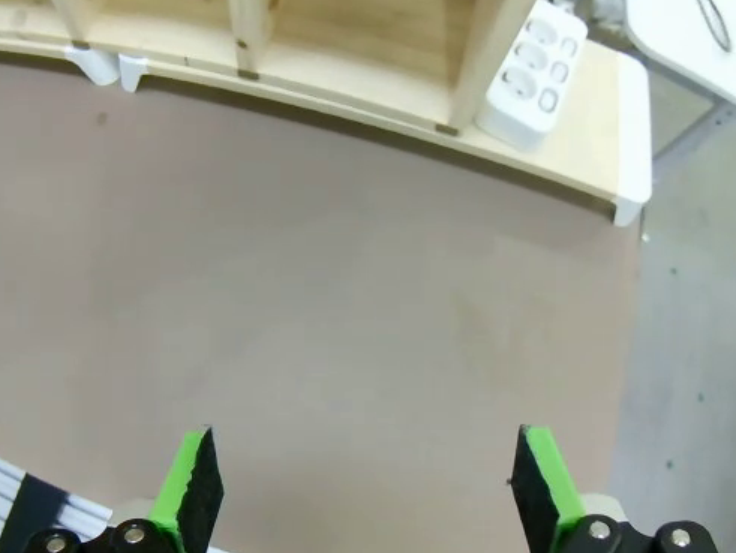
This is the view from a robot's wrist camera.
Estimate the camera's range to point (600, 9).
A) 58.9 inches B) 115.4 inches
=> A
Distance of point (462, 233) from the lens?
A) 9.7 inches B) 20.6 inches
=> B
What's the z-distance of point (330, 352) from the camera?
A) 18.8 inches B) 10.0 inches
=> A
Based on this photo, what's the distance between point (155, 219) and point (330, 352)?
A) 13.9 inches B) 8.3 inches
=> B
Could you work out the distance between point (62, 176) and point (453, 33)?
A) 35.1 inches B) 16.6 inches C) 51.0 inches D) 24.1 inches
=> B
Give me the range from the camera to point (453, 33).
A) 40.6 inches B) 83.3 inches C) 170.9 inches D) 19.8 inches
=> D
How far into the scene is point (62, 176), counting from the camera?
A) 9.8 inches B) 19.3 inches
=> B
In this picture, how far from the camera is point (48, 260)?
A) 11.4 inches B) 7.0 inches C) 18.4 inches
=> C
